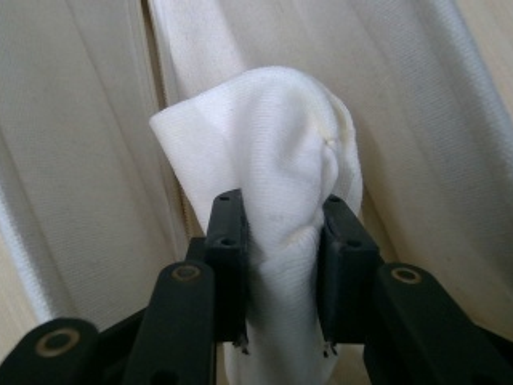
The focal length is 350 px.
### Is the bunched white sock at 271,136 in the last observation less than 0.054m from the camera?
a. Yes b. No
b

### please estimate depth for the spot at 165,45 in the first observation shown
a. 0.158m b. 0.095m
a

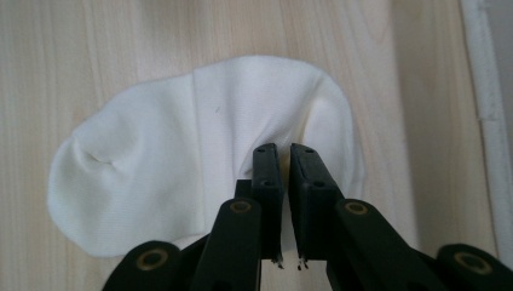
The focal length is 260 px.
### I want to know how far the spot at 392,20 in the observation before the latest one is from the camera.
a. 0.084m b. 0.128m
a

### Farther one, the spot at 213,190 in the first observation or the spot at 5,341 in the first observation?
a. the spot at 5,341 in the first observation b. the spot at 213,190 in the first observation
a

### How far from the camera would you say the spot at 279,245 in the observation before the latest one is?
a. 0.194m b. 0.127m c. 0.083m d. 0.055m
c

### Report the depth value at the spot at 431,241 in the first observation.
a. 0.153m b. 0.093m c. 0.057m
b

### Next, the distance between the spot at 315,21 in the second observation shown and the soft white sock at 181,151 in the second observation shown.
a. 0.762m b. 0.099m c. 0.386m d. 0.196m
b

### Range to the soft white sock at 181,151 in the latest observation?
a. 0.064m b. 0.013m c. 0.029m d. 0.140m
d

